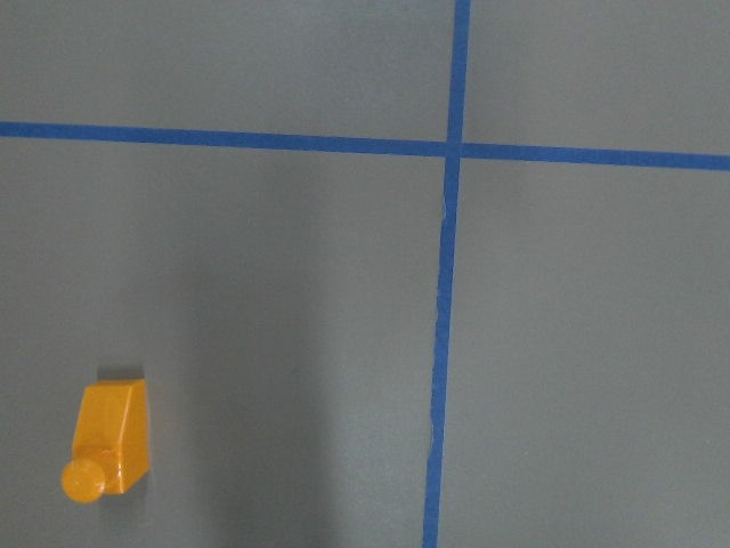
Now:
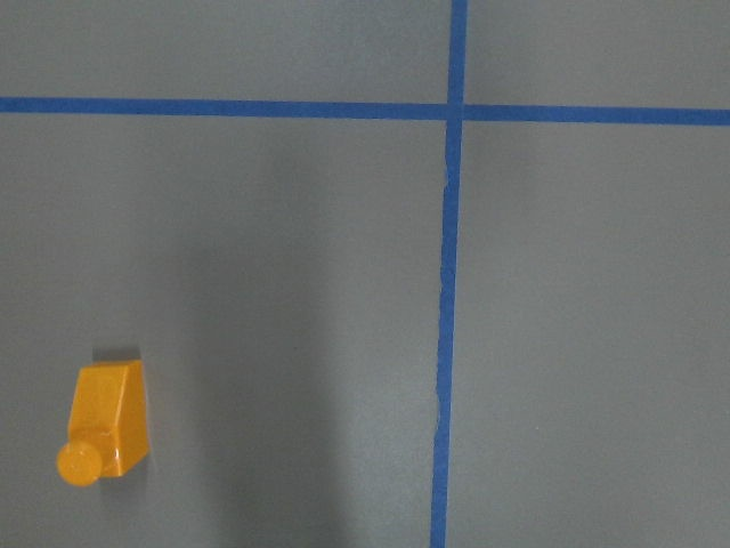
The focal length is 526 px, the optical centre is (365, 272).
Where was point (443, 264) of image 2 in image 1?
[439, 294]
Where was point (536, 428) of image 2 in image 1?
[526, 454]
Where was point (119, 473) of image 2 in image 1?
[120, 490]
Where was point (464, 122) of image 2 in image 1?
[462, 160]
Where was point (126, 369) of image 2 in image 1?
[130, 388]
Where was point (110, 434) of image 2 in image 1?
[113, 452]
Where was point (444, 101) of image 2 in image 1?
[443, 139]
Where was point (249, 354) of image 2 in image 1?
[250, 376]
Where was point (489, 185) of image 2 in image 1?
[485, 220]
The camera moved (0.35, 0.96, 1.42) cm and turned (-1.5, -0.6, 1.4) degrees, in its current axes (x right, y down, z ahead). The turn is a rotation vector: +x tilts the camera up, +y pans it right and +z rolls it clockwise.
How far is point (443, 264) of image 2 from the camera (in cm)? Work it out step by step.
Match in image 1: (439, 294)
Lens distortion: small
Without the rotation = (439, 294) rotated by (1.5, 0.6, -1.4) degrees = (445, 278)
Parallax in y = 278 − 264 = 14 px
Pixels from centre = 278 − 272 = 6 px
Depth = (focal length × move down − pixels from centre × move ahead) ÷ parallax = (526 × 0.96 − 6 × 1.42) ÷ 14 = (504.96 − 8.52) ÷ 14 = 496.44 ÷ 14 = 35.5 cm
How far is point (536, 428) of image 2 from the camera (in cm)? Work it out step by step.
Match in image 1: (526, 454)
Lens distortion: small
Without the rotation = (526, 454) rotated by (1.5, 0.6, -1.4) degrees = (535, 435)
Parallax in y = 435 − 428 = 7 px, too small to triangulate
Depth ≈ 35.1 cm
